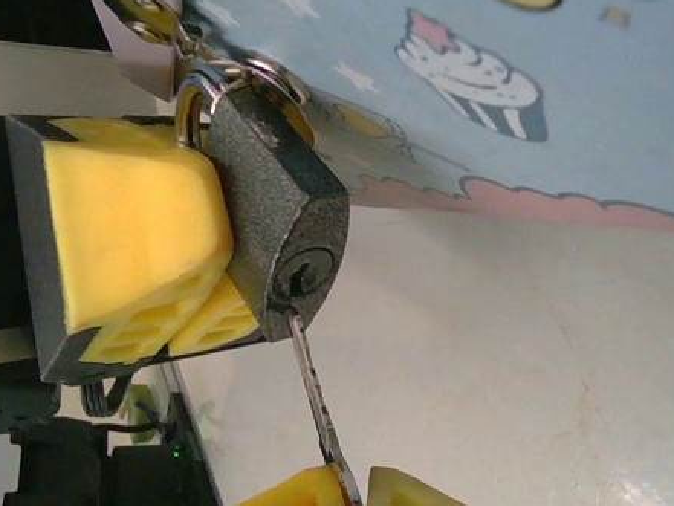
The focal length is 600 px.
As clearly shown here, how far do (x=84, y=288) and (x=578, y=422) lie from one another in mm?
125

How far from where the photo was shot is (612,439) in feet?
0.47

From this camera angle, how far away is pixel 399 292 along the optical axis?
0.24 metres

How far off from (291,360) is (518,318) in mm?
186

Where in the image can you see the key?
(317, 395)

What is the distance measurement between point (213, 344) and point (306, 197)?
0.217 ft

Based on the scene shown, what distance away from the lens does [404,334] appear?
0.23 m

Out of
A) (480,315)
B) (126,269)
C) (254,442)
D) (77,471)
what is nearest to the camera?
(126,269)

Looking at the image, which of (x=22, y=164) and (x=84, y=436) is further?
(x=84, y=436)

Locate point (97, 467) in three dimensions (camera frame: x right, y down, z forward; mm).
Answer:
(-190, 170, 467)

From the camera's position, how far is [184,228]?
101 mm

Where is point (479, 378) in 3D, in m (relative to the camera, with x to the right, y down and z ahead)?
(0.046, 0.041, 0.192)

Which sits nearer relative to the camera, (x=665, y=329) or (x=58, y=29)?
(x=665, y=329)

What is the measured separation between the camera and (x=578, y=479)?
15.2cm

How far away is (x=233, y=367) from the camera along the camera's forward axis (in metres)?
0.44

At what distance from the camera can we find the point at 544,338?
16.8 centimetres

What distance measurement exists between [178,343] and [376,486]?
68mm

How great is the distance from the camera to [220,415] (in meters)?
0.46
